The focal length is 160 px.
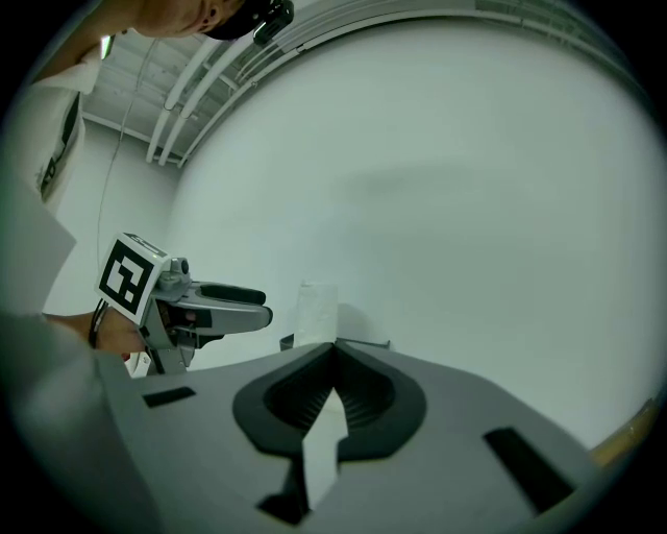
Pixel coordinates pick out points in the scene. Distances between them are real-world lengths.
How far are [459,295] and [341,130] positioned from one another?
0.456m

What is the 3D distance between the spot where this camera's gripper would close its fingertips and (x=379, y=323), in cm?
18.2

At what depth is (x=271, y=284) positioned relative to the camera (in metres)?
0.379

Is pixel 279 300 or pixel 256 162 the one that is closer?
pixel 279 300

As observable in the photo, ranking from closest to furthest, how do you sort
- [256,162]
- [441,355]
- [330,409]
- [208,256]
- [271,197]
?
[441,355], [330,409], [271,197], [256,162], [208,256]

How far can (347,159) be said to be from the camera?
322 millimetres

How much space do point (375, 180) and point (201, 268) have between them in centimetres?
77.4

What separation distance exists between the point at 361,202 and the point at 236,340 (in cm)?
54.3

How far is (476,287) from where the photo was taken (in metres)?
0.198

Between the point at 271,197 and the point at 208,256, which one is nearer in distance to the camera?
the point at 271,197

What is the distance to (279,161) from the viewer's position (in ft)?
1.389

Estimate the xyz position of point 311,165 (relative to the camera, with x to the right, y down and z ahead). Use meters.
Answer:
(-0.059, -0.257, 0.365)

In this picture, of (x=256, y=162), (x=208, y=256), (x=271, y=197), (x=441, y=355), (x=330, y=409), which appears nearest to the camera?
(x=441, y=355)

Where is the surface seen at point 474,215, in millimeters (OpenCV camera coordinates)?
(237, -83, 207)

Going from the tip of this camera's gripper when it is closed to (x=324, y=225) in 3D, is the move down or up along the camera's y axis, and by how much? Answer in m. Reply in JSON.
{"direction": "up", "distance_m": 0.136}

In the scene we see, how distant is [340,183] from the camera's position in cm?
32.3

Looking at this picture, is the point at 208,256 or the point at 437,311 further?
the point at 208,256

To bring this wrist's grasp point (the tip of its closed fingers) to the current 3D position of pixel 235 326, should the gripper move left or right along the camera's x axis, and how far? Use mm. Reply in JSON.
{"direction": "left", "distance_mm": 90}

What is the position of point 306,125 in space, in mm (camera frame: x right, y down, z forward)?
(-85, -438, 397)

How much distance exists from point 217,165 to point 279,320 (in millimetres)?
938

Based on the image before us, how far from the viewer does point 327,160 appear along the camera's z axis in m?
0.345

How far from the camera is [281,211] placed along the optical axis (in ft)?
1.277

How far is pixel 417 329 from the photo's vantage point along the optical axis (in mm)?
232

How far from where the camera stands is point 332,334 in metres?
0.215

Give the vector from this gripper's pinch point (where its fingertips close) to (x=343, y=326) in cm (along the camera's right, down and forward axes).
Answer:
(2.5, 6.5, 18.0)

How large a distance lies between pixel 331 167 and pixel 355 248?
0.210 metres
